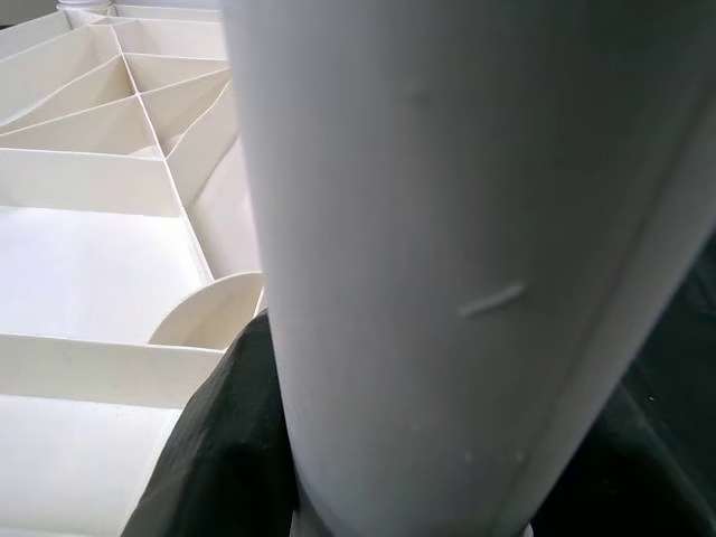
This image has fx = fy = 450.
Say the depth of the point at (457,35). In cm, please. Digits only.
3.8
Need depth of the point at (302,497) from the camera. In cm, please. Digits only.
6.2
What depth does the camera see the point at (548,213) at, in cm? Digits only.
4.4
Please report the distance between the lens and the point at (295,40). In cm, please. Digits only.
4.3
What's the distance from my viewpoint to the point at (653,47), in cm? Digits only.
3.7
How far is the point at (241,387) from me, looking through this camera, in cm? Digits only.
6.0
